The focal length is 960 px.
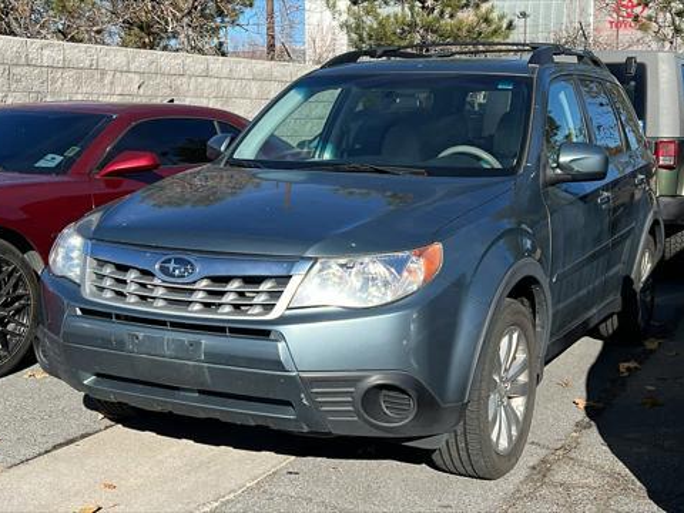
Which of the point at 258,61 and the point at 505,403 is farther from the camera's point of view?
the point at 258,61

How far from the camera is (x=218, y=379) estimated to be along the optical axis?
3.60 m

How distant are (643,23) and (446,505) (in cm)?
1753

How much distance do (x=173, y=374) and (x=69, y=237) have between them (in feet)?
3.06

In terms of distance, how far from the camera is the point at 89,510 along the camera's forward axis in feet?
12.6

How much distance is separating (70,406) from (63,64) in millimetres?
7671

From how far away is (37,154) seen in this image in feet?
20.6

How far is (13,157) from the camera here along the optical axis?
628cm

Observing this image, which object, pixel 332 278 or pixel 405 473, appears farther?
pixel 405 473

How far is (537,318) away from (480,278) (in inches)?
32.2

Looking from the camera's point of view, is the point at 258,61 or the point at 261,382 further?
the point at 258,61

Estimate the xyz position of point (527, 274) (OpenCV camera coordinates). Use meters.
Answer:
(0.80, 0.08, 4.15)

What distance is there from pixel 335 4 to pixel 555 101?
1681 centimetres

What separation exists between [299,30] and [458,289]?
18451 millimetres

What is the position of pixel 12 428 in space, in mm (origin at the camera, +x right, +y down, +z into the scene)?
(-1624, 845, 4751)

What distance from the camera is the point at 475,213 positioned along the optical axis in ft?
13.0

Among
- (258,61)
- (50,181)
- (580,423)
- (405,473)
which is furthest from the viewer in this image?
(258,61)

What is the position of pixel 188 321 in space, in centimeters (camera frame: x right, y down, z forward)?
(-58, 24, 363)

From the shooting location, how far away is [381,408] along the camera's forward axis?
3568 millimetres

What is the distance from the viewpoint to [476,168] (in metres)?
4.56

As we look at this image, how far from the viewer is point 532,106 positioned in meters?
4.83

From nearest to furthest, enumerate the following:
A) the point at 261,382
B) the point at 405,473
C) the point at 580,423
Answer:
the point at 261,382 → the point at 405,473 → the point at 580,423

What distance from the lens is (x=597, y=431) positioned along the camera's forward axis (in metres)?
4.84
